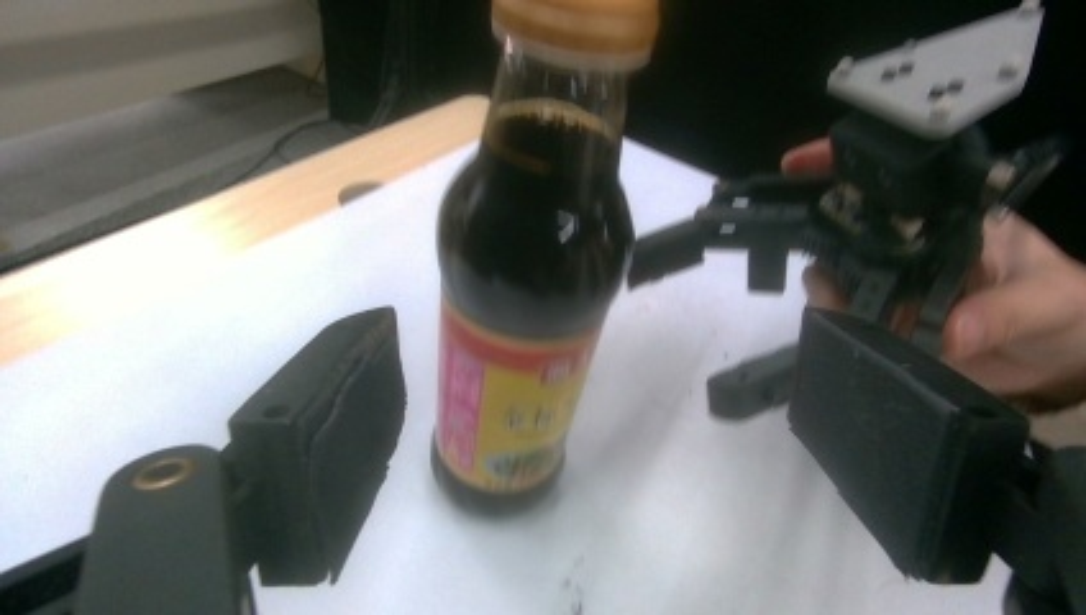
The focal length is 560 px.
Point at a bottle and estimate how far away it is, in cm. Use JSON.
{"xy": [534, 219], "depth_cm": 15.7}
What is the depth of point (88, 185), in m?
1.445
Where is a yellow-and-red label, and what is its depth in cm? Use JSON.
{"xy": [510, 380], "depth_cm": 19.3}
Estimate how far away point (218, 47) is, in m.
1.434
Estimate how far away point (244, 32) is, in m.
1.474
